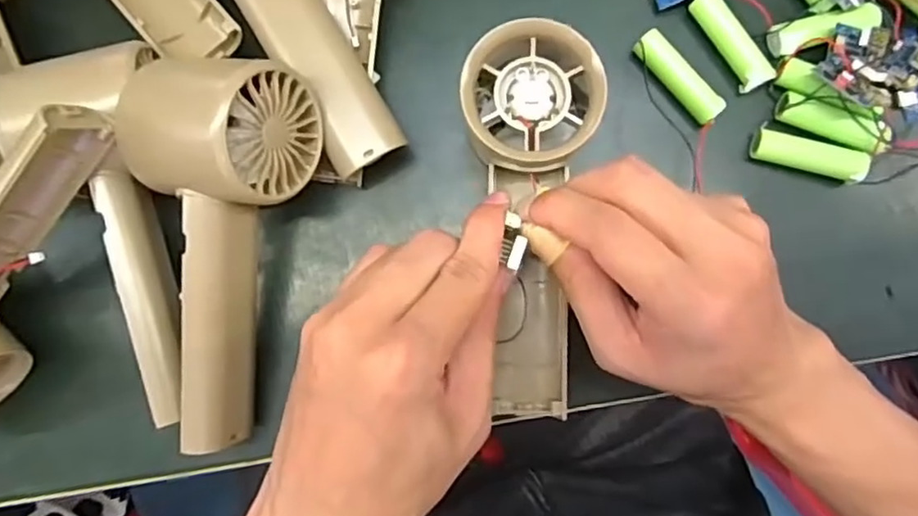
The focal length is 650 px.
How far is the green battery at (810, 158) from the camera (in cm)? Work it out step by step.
Endpoints: (751, 141), (869, 172)
True size ~ 5.6 cm
Size in the image = sqrt((869 - 751)**2 + (172 - 141)**2) = 122 px
Depth = focal length * true size / size in the image = 650 * 5.6 / 122 = 29.8 cm
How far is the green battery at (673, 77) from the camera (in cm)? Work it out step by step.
Endpoints: (640, 37), (717, 119)
True size ~ 5.2 cm
Size in the image = sqrt((717 - 640)**2 + (119 - 37)**2) = 112 px
Depth = focal length * true size / size in the image = 650 * 5.2 / 112 = 30.2 cm
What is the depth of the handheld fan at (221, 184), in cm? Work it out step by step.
Endpoints: (216, 56), (216, 452)
True size ~ 15.6 cm
Size in the image = 452 - 56 = 396 px
Depth = focal length * true size / size in the image = 650 * 15.6 / 396 = 25.6 cm
